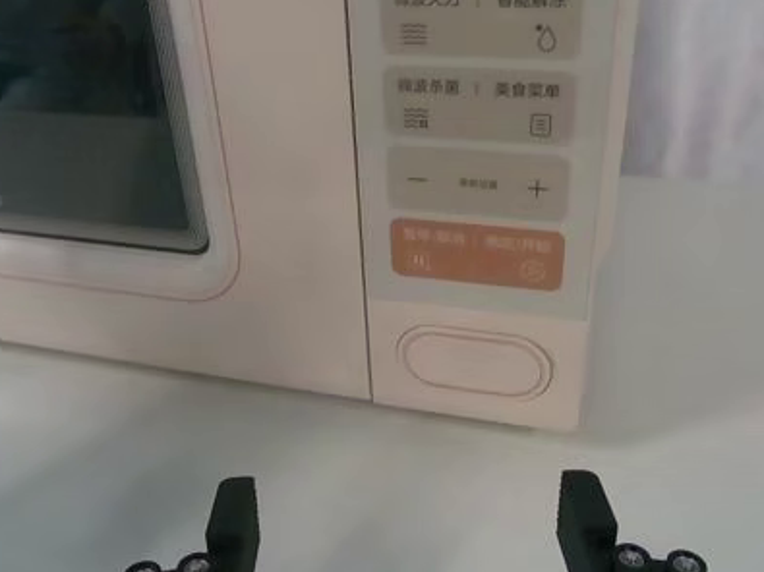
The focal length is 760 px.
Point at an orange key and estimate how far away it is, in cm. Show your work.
Position in the image: (478, 252)
Endpoints: (392, 246), (563, 262)
Apparent span = sqrt((563 - 392)^2 + (262 - 246)^2) = 172 px
True span: about 5.8 cm
Distance = focal length * true span / apparent span = 760 * 5.8 / 172 = 25.6 cm
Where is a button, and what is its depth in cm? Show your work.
Position in the image: (474, 362)
Endpoints: (398, 354), (552, 370)
Apparent span = sqrt((552 - 398)^2 + (370 - 354)^2) = 155 px
True span: about 5.7 cm
Distance = focal length * true span / apparent span = 760 * 5.7 / 155 = 27.9 cm
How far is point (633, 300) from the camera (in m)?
0.380
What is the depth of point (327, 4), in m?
0.230
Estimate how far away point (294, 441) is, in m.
0.307
